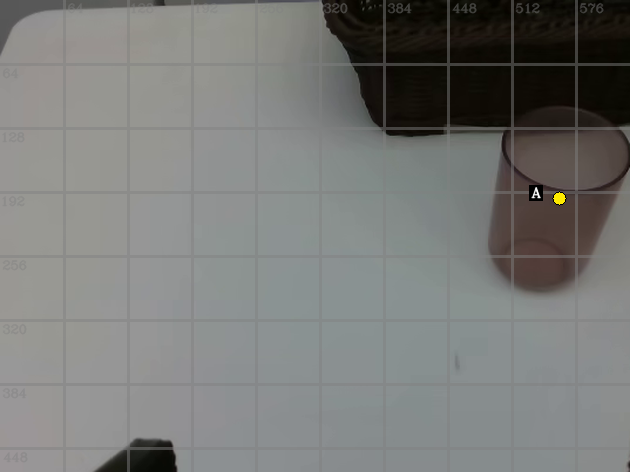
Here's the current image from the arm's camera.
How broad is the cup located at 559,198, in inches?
2.6
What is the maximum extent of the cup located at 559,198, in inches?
4.4
